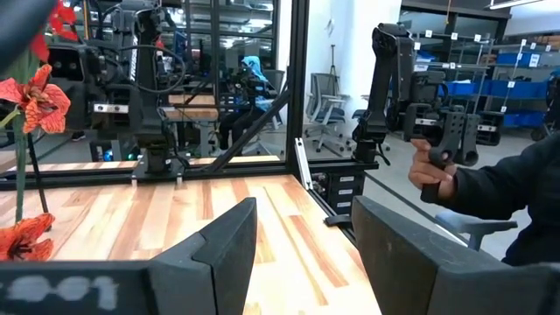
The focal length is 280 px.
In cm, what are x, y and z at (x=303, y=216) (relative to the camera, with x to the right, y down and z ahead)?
(4.4, 11.6, 58.7)

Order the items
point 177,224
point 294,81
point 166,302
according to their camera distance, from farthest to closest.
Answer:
point 294,81, point 177,224, point 166,302

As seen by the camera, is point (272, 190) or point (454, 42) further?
point (454, 42)

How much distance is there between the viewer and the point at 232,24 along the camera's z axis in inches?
159.85

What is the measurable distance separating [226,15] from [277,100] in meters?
3.939

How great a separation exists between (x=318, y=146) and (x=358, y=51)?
1.561 meters

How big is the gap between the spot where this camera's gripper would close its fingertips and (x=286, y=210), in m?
0.508

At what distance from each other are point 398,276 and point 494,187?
1.997 feet

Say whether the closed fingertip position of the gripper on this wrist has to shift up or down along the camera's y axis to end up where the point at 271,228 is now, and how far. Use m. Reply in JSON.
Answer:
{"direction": "down", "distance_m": 0.111}

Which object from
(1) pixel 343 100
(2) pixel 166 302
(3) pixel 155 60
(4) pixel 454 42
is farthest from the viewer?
(4) pixel 454 42

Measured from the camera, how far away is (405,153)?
165.41 inches

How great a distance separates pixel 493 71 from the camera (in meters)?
4.689

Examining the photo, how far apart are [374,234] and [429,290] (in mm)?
26

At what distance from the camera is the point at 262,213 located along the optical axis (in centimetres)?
59.3

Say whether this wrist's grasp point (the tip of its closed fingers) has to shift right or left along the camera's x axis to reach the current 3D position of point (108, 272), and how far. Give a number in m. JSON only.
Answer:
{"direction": "left", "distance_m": 0.032}

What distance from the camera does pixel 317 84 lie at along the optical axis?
4198 mm

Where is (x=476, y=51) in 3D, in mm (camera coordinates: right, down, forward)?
(3231, -1811, 4650)

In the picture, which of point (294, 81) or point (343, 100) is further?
point (343, 100)

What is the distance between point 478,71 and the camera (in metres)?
4.694

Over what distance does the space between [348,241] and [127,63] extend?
20.72 inches

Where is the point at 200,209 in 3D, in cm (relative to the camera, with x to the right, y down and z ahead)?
(-17.1, 10.4, 59.9)

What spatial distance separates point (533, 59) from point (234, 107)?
196.94 inches

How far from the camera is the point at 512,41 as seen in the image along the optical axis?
14.890ft

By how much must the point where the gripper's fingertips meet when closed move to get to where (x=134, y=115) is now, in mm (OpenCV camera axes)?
(-206, -78, 265)

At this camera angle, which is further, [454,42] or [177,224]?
[454,42]

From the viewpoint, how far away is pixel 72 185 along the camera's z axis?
0.680 m

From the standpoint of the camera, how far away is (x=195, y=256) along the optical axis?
0.201 feet
